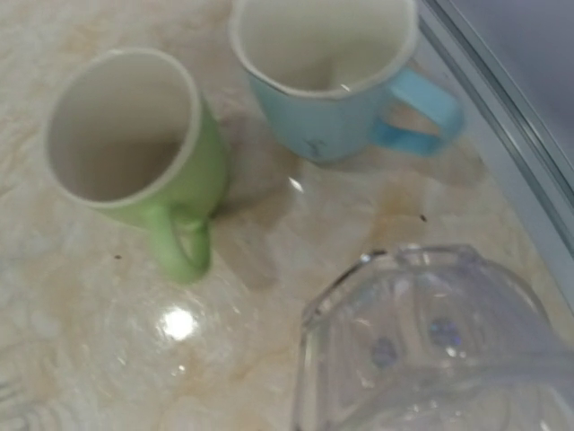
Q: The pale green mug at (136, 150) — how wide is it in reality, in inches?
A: 2.7 inches
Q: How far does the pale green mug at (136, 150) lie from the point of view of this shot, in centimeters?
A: 27.1 centimeters
